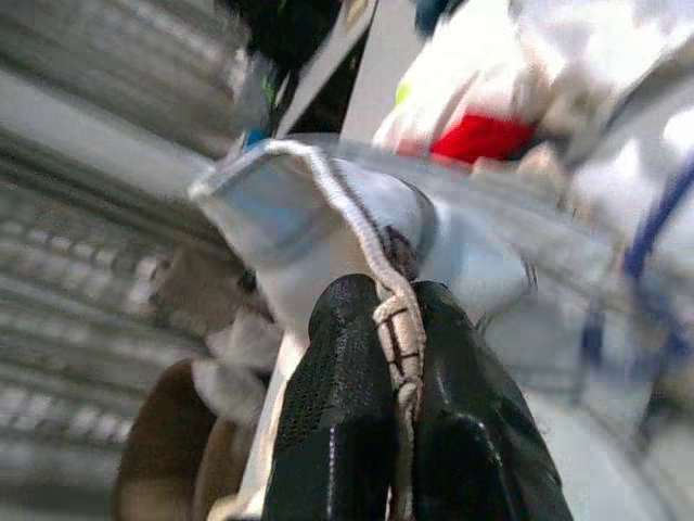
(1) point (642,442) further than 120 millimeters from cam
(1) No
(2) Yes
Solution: 2
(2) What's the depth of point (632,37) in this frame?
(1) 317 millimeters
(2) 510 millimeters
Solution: 1
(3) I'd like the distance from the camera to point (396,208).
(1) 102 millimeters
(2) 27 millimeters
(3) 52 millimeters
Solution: 1
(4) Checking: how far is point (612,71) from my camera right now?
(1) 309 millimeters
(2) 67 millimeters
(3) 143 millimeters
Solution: 1
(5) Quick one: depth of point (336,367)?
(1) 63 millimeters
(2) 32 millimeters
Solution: 1
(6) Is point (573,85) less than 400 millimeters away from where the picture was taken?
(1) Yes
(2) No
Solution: 1
